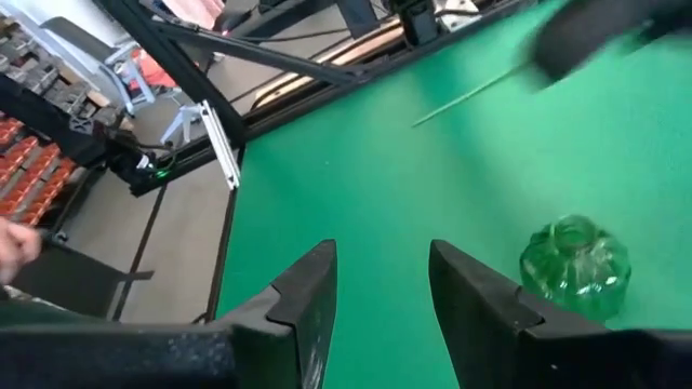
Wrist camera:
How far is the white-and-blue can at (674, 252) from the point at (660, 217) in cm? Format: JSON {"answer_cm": null}
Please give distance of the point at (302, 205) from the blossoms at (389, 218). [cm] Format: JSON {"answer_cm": null}
